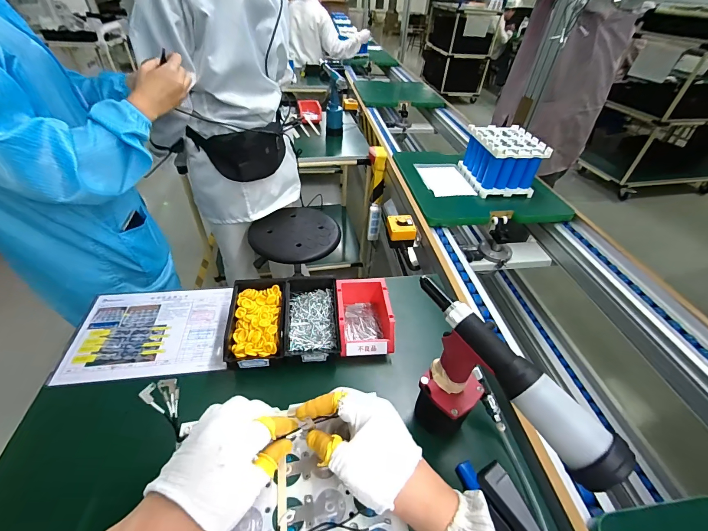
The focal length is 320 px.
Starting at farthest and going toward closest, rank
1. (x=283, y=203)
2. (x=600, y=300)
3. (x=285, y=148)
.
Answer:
(x=283, y=203)
(x=285, y=148)
(x=600, y=300)

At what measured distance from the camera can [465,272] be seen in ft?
2.70

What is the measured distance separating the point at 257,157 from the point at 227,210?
22.4 centimetres

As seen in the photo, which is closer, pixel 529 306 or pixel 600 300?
pixel 600 300

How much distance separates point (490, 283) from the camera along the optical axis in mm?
1309

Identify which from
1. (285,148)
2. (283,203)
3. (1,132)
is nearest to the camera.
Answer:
(1,132)

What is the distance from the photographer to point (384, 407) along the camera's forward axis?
0.35 metres

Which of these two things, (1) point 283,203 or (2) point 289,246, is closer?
(2) point 289,246

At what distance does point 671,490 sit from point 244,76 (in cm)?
153.1

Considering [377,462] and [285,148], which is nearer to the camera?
[377,462]

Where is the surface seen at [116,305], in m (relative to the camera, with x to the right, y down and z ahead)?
(-0.514, 0.086, 0.690)

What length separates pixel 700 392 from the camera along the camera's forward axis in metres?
0.65

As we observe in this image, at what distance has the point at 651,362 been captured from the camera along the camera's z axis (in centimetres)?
76.6

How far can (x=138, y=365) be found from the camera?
1.946 ft

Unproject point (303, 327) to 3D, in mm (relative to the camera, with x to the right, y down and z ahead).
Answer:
(-101, 124, 633)

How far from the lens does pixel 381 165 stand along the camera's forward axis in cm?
128.2

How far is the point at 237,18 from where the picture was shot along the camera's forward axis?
0.76m

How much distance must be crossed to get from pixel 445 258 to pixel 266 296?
47.0 centimetres

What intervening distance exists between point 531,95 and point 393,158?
0.54 m

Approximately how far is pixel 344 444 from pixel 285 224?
35.90 inches

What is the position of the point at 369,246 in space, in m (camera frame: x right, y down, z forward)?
(0.078, -0.095, 1.573)

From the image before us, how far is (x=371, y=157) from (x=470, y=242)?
61.1 centimetres

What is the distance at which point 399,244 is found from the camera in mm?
926
